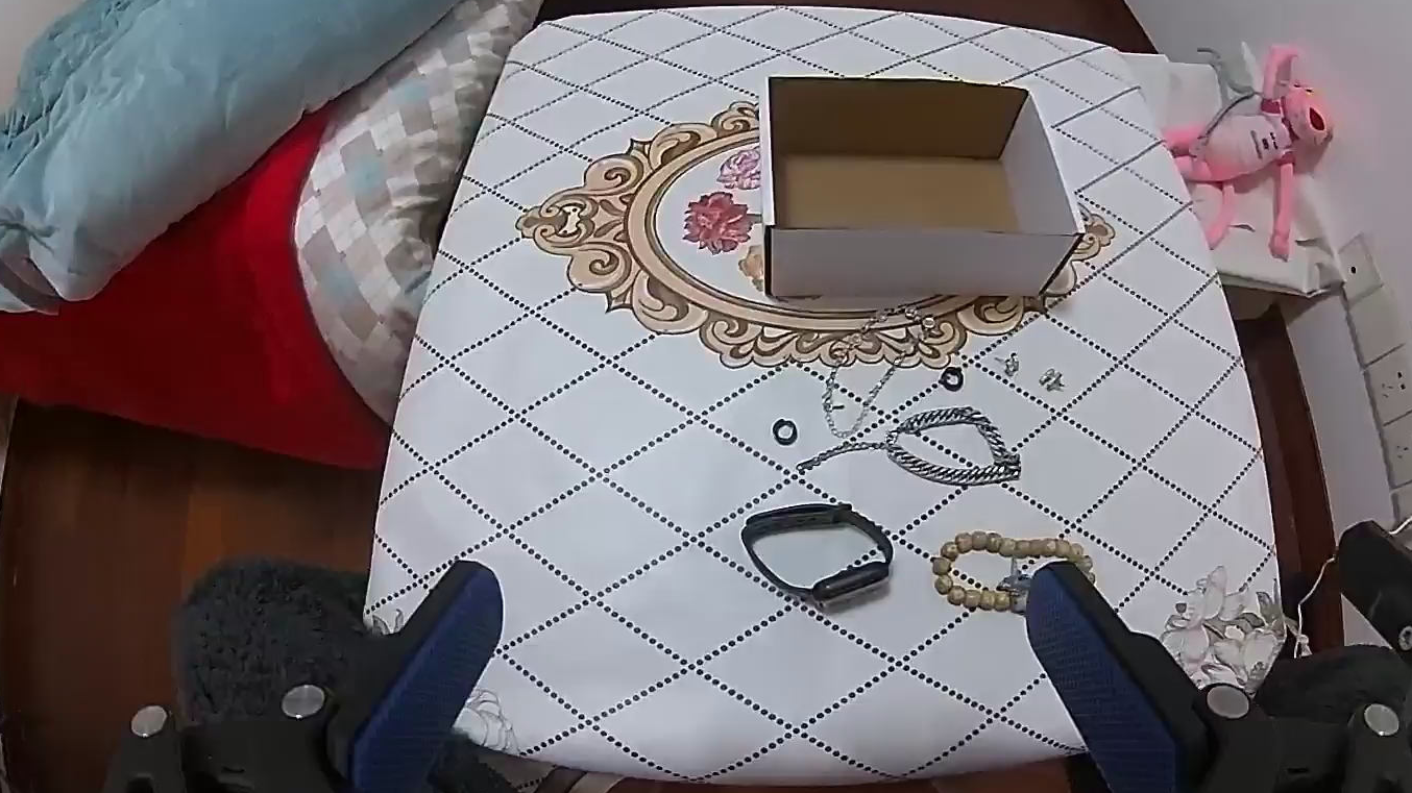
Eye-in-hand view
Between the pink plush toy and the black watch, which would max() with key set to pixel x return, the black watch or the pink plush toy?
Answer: the pink plush toy
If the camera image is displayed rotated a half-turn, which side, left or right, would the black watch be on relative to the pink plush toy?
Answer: right
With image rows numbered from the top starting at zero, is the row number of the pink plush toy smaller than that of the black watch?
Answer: yes
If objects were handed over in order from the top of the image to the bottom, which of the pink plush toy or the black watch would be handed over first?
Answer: the pink plush toy
